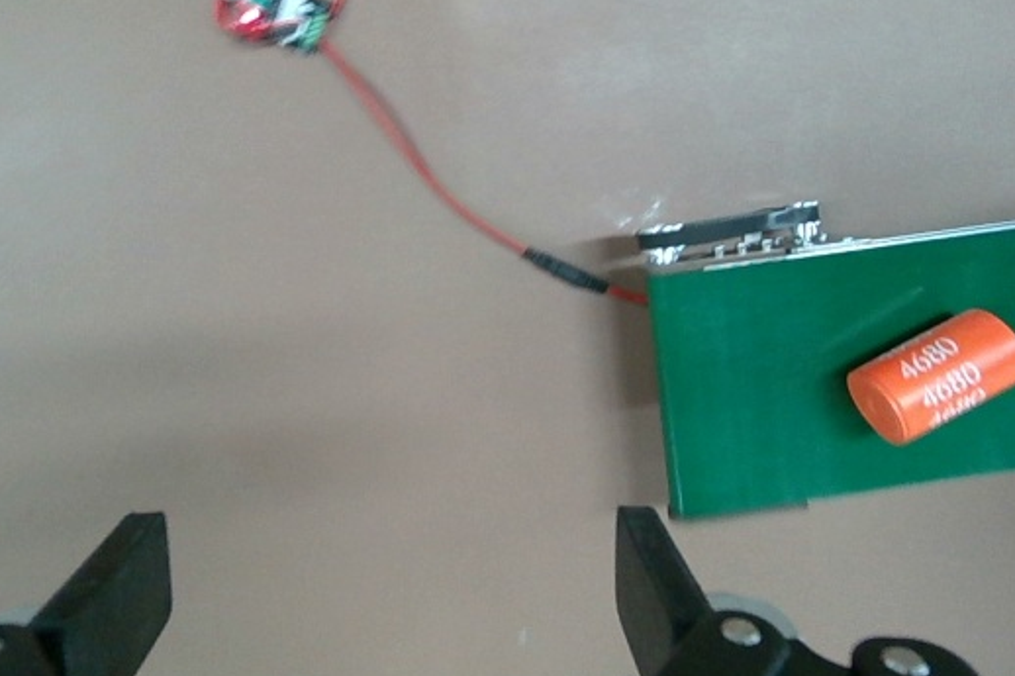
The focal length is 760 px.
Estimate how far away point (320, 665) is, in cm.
52.2
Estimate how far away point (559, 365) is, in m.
0.512
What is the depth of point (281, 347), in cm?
50.4
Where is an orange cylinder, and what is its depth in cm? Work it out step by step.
Pixel: (937, 377)
Edges: (864, 415), (1014, 334)
Size in the image = sqrt((1014 - 864)^2 + (415 - 334)^2) = 170 px
Real size: about 9.3 cm
Depth = focal length * real size / size in the image = 760 * 9.3 / 170 = 41.6 cm
